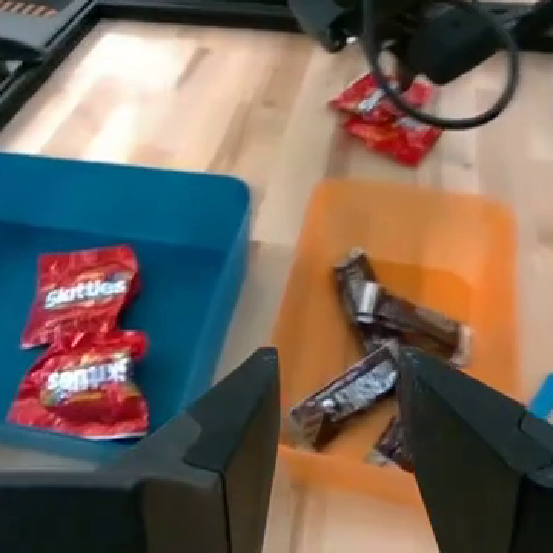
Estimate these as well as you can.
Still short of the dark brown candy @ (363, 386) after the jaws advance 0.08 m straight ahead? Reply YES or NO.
YES
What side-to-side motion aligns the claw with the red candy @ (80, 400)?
left: 0.136 m
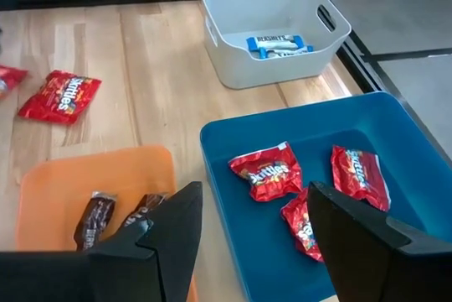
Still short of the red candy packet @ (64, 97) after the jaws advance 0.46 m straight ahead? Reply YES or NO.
NO
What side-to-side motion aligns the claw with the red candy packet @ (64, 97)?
left: 0.233 m
